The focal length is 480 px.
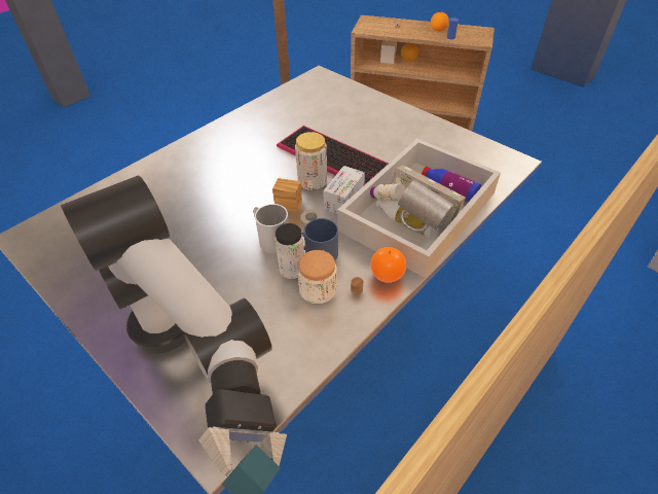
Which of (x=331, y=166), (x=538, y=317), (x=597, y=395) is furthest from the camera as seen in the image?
(x=597, y=395)

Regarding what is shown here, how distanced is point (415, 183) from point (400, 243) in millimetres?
152

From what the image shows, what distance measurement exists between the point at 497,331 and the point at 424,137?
0.877 meters

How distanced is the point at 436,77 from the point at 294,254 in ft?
4.391

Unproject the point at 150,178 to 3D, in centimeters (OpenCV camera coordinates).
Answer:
(-52.3, -20.0, 141.5)

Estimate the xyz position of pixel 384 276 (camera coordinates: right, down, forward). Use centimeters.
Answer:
(12.5, 6.7, 109.6)

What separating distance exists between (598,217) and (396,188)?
65.5 cm

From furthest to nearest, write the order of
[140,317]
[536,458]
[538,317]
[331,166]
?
[536,458], [331,166], [140,317], [538,317]

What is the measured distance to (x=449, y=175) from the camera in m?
1.314

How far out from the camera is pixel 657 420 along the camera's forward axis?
168.0cm

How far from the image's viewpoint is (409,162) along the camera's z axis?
140.6 centimetres

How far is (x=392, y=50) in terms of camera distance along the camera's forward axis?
2.113 meters

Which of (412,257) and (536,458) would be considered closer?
(412,257)

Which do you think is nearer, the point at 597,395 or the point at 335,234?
the point at 335,234

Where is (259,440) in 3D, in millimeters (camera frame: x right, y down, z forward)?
(-105, 293, 729)

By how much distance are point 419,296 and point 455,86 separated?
1003 millimetres

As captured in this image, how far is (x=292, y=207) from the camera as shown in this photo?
1297 mm

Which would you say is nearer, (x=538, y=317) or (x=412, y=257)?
(x=538, y=317)

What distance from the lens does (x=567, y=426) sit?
65.76 inches

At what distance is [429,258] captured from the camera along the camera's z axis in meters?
1.102

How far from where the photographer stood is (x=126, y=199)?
2.284ft

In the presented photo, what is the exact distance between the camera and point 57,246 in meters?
1.234

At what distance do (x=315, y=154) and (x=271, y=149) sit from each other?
274 millimetres
